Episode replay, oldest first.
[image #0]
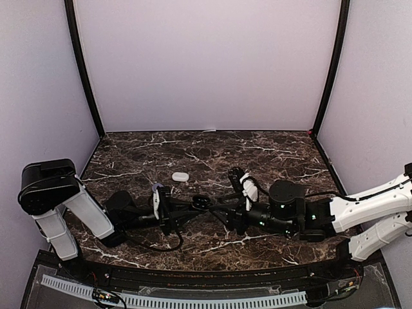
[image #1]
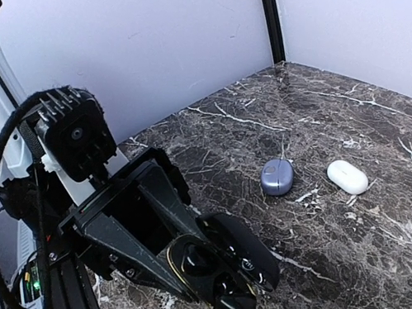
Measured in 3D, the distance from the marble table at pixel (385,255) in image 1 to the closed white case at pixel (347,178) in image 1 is 12.1 centimeters.
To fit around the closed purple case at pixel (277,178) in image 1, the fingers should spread 4.5 centimeters.
